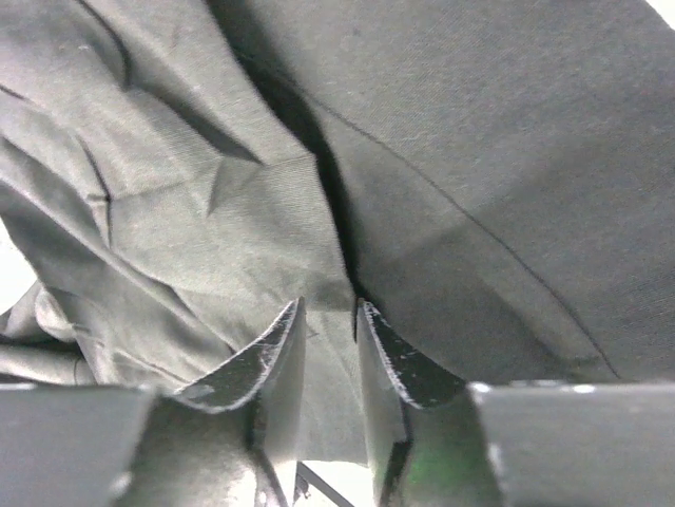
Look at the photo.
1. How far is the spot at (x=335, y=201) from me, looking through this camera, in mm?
~138 mm
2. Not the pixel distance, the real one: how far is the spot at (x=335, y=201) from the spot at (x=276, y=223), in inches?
~0.9 in
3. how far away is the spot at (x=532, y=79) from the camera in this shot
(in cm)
~9.0 cm
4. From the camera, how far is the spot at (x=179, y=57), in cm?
~12.9 cm
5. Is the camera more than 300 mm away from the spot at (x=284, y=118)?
No
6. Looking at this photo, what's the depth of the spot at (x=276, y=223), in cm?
~14.5 cm
